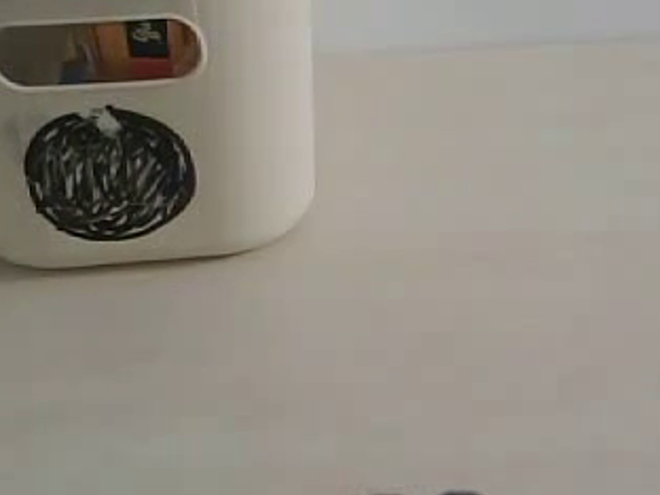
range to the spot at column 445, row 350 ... 42.0 cm
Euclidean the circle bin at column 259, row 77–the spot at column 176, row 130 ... 4.1 cm
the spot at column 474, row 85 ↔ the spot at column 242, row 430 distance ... 31.5 cm
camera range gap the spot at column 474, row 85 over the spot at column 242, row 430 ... 23.9 cm
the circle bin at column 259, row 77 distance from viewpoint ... 44.0 cm
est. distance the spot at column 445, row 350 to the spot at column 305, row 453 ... 7.7 cm
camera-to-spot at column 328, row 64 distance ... 66.8 cm
